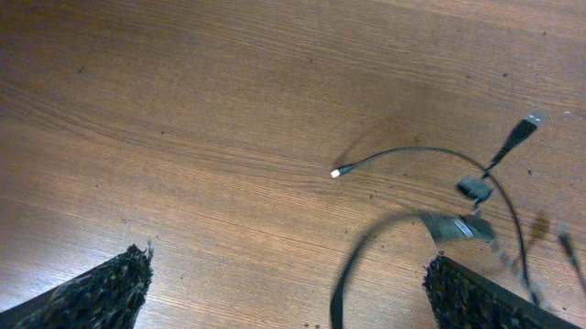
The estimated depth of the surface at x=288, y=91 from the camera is 39.1 cm.
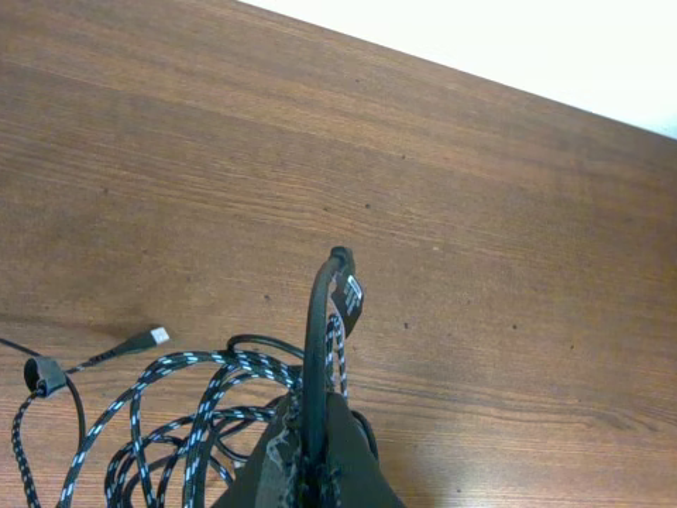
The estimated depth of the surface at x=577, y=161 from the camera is 61.8 cm.
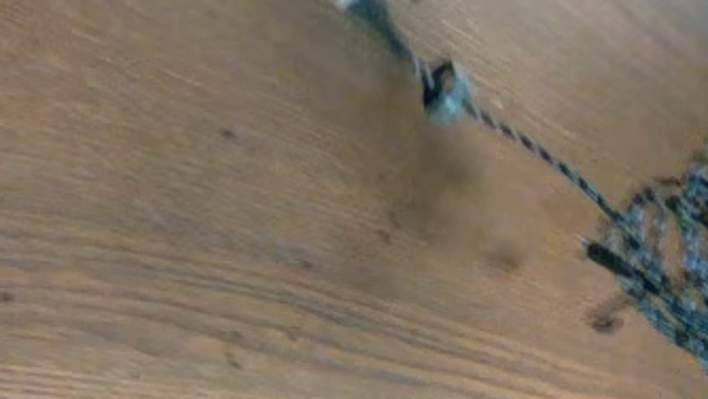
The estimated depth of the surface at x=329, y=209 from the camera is 31.8 cm.
